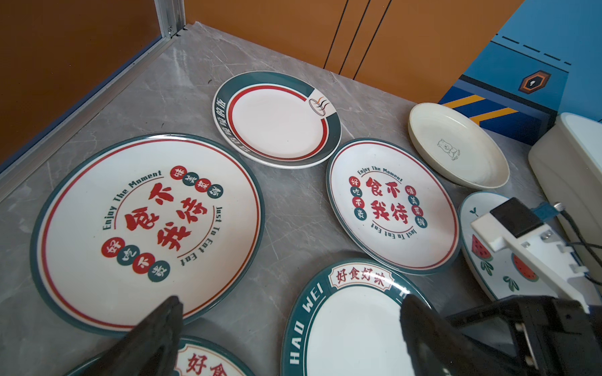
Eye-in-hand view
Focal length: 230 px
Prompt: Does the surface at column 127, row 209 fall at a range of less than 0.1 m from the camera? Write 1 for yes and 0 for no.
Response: 0

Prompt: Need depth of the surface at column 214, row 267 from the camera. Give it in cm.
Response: 22.5 cm

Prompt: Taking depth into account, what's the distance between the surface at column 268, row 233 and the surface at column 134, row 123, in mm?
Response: 226 mm

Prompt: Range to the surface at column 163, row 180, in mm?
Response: 256 mm

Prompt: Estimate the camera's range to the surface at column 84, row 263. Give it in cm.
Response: 19.8 cm

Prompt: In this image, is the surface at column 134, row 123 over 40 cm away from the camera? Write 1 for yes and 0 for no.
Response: 0

